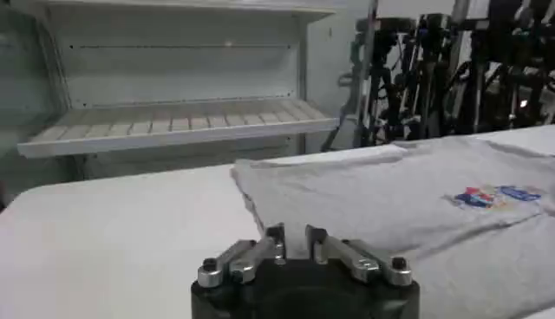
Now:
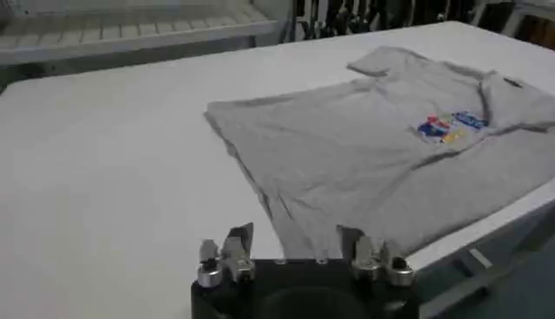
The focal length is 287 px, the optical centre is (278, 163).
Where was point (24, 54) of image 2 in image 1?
[68, 146]
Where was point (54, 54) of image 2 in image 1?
[98, 146]
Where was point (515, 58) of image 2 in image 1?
out of view
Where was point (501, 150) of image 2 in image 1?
out of view
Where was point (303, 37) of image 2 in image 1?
[358, 135]
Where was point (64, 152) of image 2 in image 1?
out of view
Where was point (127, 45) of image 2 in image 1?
[175, 139]
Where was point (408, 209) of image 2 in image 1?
out of view
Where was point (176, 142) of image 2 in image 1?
out of view
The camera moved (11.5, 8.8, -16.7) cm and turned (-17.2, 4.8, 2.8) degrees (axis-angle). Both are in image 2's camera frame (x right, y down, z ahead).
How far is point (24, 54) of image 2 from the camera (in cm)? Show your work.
Same point in image 1: (68, 146)
Lens distortion: small
Corrected for the turn = (68, 146) rotated by (17.2, -4.8, -2.8) degrees = (10, 63)
Shift in x = 10 − 24 = -14 px
Pixels from centre = 10 − 278 = -268 px
Depth = (focal length × move right − pixels from centre × move ahead) / shift = (287 × 11.5 − (-268) × (-16.7)) / (-14) = (3300.5 − 4475.6) / (-14) = -1175.1 / (-14) = 83.9 cm
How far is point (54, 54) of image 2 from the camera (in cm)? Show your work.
Same point in image 1: (98, 146)
Lens distortion: small
Corrected for the turn = (98, 146) rotated by (17.2, -4.8, -2.8) degrees = (46, 62)
Shift in x = 46 − 54 = -8 px, too small to triangulate
Depth ≈ 85.9 cm
